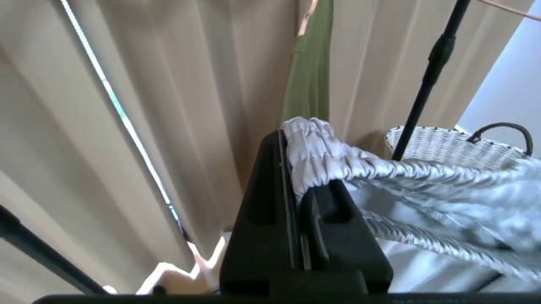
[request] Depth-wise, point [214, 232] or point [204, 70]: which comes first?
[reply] Point [204, 70].
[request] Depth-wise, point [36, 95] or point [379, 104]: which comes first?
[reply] Point [36, 95].
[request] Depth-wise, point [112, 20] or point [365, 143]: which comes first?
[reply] Point [112, 20].
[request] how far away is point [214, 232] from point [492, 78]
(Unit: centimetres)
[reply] ~129.5 centimetres.
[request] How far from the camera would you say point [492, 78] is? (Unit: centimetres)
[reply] ~115.1 centimetres.
